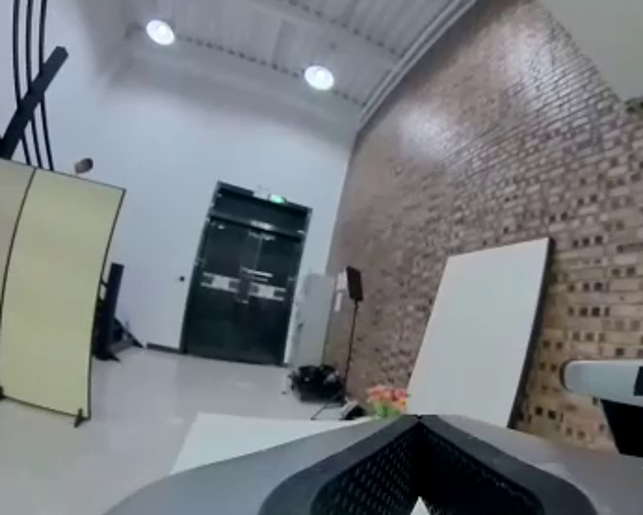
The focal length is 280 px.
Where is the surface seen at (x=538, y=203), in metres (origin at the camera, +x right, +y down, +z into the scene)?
(1.272, -0.358, 1.349)

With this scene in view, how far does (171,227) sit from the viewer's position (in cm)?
528.9

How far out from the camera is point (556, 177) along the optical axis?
4.086 feet

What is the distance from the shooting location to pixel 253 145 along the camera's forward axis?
5.838m

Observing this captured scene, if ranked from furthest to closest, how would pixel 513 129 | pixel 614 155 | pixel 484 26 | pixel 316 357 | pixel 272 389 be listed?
pixel 316 357 → pixel 272 389 → pixel 484 26 → pixel 513 129 → pixel 614 155

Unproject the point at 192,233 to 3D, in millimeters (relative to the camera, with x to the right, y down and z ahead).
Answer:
(-2419, -456, 5388)

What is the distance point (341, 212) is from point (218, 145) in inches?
110.43

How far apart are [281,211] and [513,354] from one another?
5324 millimetres

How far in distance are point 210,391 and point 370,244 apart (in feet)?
9.269

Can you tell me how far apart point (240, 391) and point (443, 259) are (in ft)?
10.244

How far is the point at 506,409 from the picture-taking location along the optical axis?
0.992 metres

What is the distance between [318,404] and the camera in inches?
136.34

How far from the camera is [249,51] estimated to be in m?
5.445

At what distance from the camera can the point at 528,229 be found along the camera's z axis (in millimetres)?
1384

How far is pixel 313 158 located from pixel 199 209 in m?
2.513

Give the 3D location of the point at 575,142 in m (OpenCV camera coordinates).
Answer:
(1.407, -0.729, 1.141)

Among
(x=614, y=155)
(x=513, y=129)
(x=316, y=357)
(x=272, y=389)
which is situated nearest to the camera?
(x=614, y=155)

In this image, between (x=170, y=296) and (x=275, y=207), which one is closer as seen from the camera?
(x=170, y=296)

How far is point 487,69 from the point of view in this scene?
213.1 cm

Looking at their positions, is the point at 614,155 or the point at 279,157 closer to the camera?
the point at 614,155

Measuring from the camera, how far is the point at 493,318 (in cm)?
132.7

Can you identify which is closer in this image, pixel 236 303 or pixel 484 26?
pixel 484 26

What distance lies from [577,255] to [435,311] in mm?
1047
